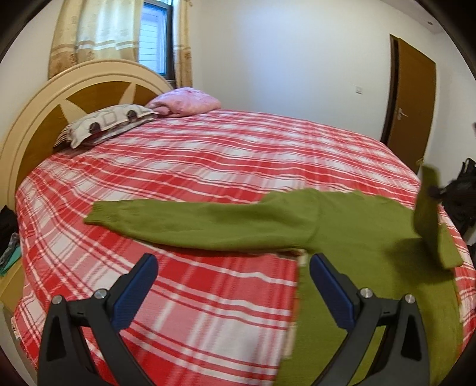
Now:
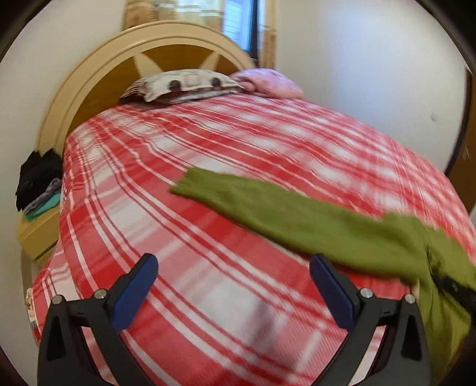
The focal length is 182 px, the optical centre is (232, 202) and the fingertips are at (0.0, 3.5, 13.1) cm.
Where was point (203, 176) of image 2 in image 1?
[103, 206]
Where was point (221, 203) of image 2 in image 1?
[112, 223]
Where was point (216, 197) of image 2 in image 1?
[108, 220]
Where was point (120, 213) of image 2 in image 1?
[55, 244]
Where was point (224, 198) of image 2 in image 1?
[114, 220]
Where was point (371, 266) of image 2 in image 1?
[234, 246]
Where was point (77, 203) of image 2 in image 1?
[31, 245]
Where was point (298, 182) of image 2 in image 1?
[179, 192]
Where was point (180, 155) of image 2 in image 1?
[94, 193]
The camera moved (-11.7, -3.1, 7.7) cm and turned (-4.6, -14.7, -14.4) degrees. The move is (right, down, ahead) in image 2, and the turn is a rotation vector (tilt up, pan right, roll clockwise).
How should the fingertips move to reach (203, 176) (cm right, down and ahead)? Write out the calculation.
Same point in image 1: (103, 206)
Lens distortion: too large to triangulate
Depth by eye ≈ 26.8 cm
Right of the camera = (x − centre x) × depth / focal length = (203 − 232) × 26.8 / 182 = -4.3 cm
Down from the camera = (y − centre y) × depth / focal length = (176 − 202) × 26.8 / 182 = -3.8 cm
From the fingertips = (right, down, depth) − fingertips = (-4.3, -3.8, 26.8) − (0.0, 3.5, 13.1) = (-4.3, -7.3, 13.7) cm
Between the fingers? no
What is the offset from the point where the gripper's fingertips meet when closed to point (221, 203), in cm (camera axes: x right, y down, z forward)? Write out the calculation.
Same point in image 1: (112, 223)
Lens distortion: too large to triangulate
Depth by eye ≈ 22.3 cm
Right of the camera = (x − centre x) × depth / focal length = (221 − 232) × 22.3 / 182 = -1.3 cm
Down from the camera = (y − centre y) × depth / focal length = (203 − 202) × 22.3 / 182 = 0.1 cm
From the fingertips = (right, down, depth) − fingertips = (-1.3, 0.1, 22.3) − (0.0, 3.5, 13.1) = (-1.3, -3.4, 9.2) cm
Between the fingers? no
